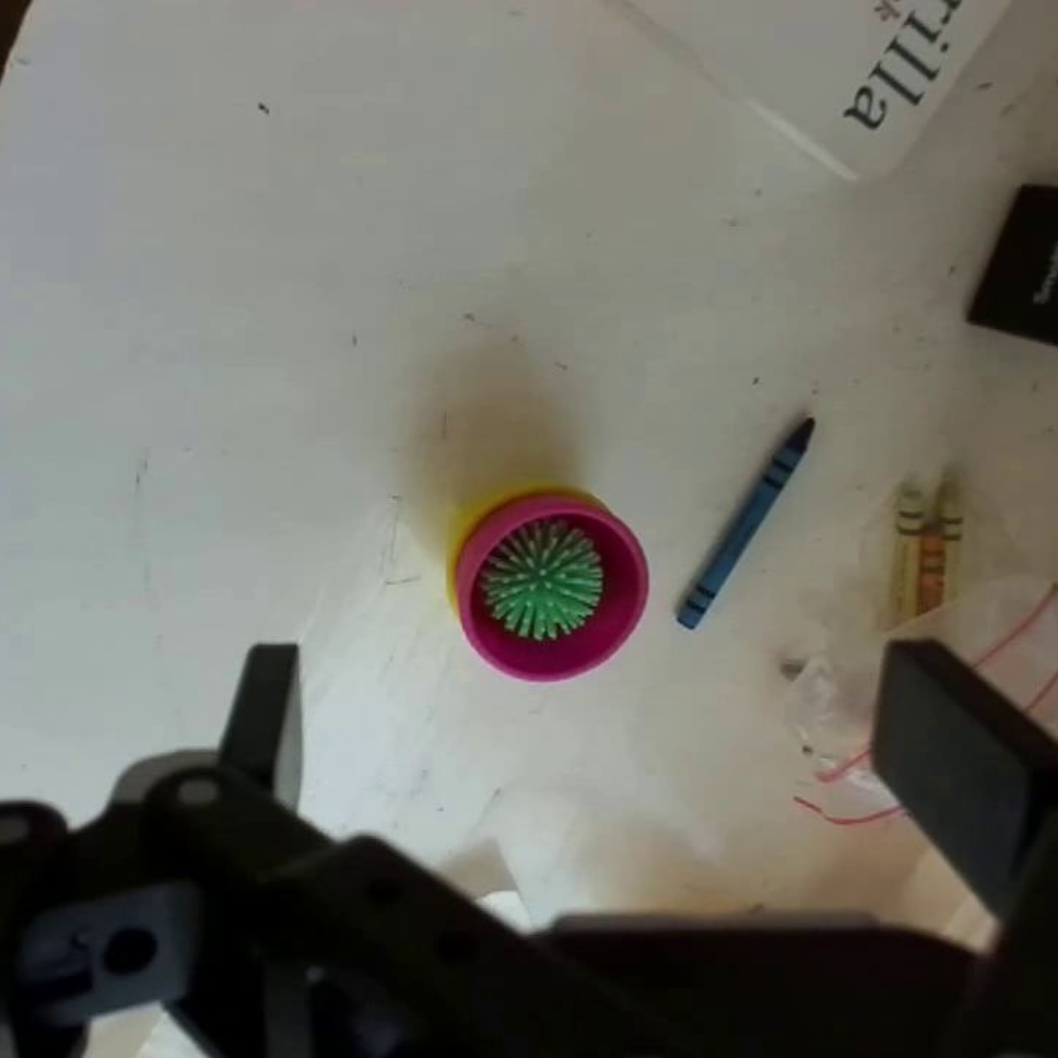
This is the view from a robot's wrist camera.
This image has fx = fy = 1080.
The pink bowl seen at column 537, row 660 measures 5.9cm across.
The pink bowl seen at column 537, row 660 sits 34.0cm from the camera.
